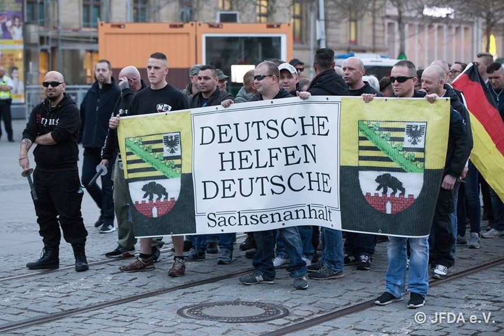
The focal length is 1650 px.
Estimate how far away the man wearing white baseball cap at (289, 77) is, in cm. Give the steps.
Endpoints: (287, 62), (291, 94)
True span ~ 34.1 cm
Span in the image = sqrt((291 - 287)**2 + (94 - 62)**2) = 32 px
Distance from the camera = focal length * true span / span in the image = 1650 * 34.1 / 32 = 1758.3 cm
